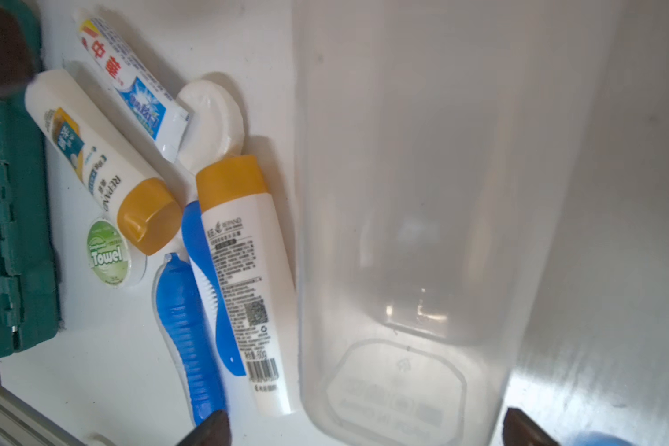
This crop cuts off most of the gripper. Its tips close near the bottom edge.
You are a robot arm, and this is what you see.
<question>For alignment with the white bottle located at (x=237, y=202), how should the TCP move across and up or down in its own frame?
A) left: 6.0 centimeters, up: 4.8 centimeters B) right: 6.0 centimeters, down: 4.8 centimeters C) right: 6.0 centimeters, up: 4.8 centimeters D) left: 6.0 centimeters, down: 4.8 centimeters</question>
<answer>A</answer>
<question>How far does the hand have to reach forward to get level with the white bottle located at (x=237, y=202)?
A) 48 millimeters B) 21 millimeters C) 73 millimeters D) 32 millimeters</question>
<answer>C</answer>
